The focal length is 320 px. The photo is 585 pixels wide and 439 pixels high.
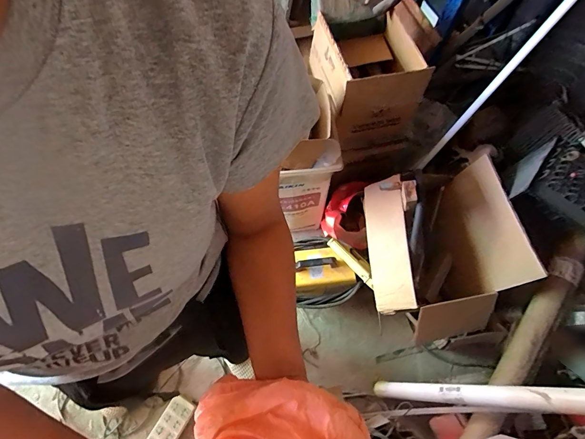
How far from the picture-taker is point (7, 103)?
13.6 centimetres

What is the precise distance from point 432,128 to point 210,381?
4.364 feet

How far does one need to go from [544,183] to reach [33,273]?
1.190 metres

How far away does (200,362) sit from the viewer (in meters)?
1.198

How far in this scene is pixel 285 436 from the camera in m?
0.302

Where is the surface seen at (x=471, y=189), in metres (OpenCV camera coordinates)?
(0.601, -0.100, 1.069)

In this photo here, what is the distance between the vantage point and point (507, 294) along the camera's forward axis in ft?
3.568

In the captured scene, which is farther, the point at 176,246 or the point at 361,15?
the point at 361,15

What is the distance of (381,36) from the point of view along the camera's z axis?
1169 millimetres

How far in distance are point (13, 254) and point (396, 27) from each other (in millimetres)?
1183

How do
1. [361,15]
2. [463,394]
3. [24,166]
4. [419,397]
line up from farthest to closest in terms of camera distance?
1. [361,15]
2. [419,397]
3. [463,394]
4. [24,166]

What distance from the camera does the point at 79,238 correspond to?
0.192 m

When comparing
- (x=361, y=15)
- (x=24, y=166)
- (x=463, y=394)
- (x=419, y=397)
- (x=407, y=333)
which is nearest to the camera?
(x=24, y=166)

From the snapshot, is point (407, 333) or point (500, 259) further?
point (407, 333)

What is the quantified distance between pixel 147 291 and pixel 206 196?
0.094 m

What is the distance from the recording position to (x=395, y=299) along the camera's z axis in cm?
96.1

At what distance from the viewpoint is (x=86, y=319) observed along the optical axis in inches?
8.95

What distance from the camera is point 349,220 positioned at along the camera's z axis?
1.338 m

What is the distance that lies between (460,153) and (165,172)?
137.9 centimetres

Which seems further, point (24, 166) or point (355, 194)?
point (355, 194)

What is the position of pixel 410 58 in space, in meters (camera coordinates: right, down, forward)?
(0.372, -0.507, 1.003)

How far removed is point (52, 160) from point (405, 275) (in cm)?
93.6

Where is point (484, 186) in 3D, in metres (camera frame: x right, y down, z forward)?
(0.622, -0.105, 1.030)
